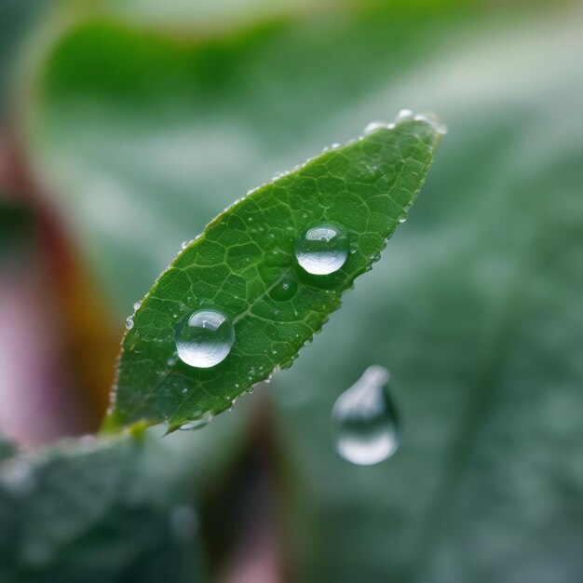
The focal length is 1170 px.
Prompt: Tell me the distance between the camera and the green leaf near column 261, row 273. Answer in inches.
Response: 3 inches.

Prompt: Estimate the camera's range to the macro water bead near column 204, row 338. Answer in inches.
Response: 3 inches.

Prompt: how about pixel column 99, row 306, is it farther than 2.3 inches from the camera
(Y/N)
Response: Y.

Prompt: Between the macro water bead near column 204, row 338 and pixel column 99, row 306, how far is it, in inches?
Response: 2 inches.

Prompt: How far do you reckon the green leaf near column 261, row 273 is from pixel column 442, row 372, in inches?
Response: 1 inch.

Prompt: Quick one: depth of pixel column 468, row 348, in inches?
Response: 4 inches.

